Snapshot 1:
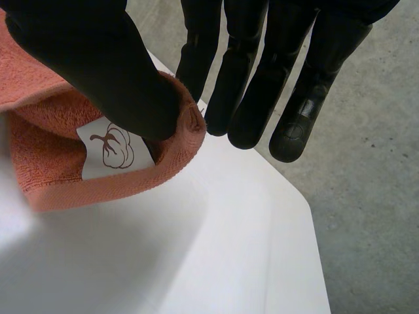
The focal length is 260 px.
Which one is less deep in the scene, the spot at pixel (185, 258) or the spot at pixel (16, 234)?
spot at pixel (16, 234)
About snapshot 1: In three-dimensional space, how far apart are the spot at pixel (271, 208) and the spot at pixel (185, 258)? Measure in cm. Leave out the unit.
27.0
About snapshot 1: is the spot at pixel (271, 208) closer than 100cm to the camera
Yes.
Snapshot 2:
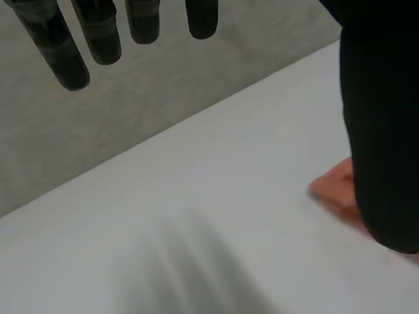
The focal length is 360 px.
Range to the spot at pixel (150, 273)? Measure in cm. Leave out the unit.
31.7
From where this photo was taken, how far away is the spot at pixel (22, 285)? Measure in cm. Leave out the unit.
38.1
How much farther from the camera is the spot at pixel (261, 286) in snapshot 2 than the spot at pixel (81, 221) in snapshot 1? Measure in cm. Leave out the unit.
5.1
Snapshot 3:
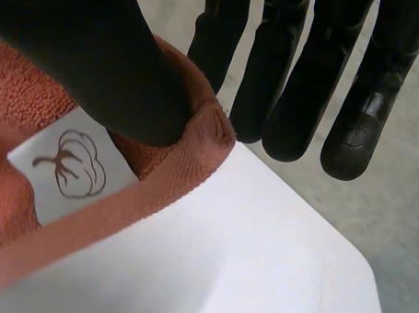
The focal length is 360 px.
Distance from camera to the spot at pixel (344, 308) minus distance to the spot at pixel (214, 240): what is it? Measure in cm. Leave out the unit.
8.5
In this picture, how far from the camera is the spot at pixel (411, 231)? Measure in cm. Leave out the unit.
65.0
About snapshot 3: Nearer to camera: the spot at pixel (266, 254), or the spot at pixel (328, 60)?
spot at pixel (328, 60)
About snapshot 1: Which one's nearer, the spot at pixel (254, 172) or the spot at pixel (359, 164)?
spot at pixel (254, 172)
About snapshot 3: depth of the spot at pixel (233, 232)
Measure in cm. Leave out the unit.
40.7
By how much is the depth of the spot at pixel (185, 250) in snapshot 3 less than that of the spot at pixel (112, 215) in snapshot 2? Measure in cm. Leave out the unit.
12.2
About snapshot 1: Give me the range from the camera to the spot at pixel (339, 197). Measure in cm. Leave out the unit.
68.6
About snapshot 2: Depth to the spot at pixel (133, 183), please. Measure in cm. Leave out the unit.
51.9
